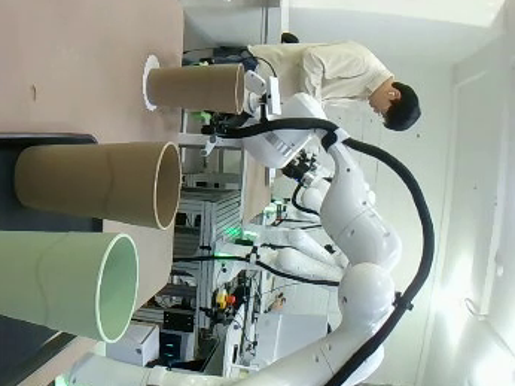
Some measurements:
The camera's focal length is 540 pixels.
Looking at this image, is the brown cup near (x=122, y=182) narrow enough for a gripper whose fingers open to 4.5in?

Yes

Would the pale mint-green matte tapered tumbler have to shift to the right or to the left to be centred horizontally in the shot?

right

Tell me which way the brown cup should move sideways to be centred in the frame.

right

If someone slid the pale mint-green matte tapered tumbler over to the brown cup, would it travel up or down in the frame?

up

